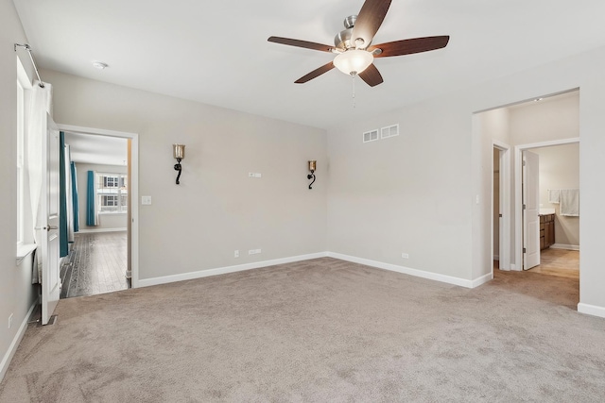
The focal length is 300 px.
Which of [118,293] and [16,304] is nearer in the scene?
[16,304]

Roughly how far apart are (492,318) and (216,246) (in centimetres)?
364

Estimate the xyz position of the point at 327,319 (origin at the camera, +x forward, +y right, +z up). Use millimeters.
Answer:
(2889, 242, -1143)

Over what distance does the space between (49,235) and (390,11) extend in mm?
3732

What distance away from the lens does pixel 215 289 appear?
3854 mm

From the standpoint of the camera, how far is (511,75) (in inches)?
136

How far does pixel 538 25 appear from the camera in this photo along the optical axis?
8.20ft

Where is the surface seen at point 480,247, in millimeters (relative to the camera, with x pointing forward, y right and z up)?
(4082, 2436, -633)

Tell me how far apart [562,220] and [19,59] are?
9.73 m

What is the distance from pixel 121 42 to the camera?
9.16ft

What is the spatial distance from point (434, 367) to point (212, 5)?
3.08 meters

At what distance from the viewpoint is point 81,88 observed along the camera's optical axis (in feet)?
11.7

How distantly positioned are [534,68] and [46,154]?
5.07 m

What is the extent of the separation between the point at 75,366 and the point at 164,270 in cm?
210

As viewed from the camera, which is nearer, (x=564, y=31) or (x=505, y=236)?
(x=564, y=31)

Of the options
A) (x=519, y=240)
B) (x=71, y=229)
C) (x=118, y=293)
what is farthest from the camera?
(x=71, y=229)

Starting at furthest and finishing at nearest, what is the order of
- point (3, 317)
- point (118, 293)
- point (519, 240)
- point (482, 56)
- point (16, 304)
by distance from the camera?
point (519, 240)
point (118, 293)
point (482, 56)
point (16, 304)
point (3, 317)

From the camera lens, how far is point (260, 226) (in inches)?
202

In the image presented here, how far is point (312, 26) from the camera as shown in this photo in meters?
2.52

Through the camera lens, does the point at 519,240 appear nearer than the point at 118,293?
No

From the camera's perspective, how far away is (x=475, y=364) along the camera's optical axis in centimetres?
209

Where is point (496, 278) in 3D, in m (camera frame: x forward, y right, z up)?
(4.36, 2.84, -1.13)

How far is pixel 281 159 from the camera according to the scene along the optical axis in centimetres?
541
